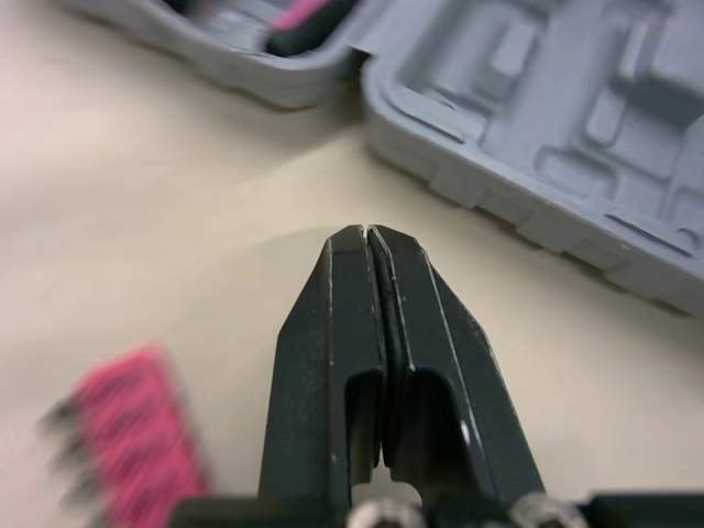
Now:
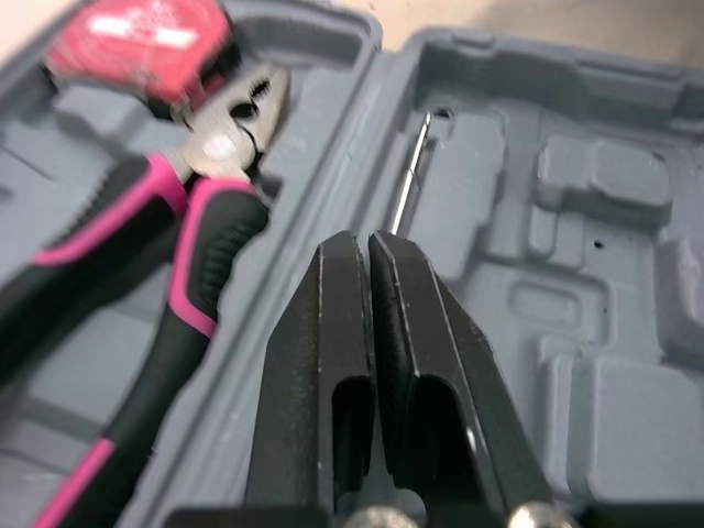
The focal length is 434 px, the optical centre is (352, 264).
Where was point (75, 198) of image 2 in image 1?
out of view
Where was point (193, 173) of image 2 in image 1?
out of view
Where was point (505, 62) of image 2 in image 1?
out of view
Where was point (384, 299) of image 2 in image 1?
on the gripper
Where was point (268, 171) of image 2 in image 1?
out of view
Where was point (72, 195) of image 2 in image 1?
out of view
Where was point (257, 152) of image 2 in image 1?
out of view
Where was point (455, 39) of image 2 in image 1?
out of view
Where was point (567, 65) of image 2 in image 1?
out of view
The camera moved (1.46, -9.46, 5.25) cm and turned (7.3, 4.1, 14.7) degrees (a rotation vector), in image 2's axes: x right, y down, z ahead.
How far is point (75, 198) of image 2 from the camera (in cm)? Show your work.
Same point in image 1: out of view, so can't triangulate
Estimated depth ≈ 14.1 cm
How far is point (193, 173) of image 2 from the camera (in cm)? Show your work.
Same point in image 1: out of view, so can't triangulate
Estimated depth ≈ 12.1 cm
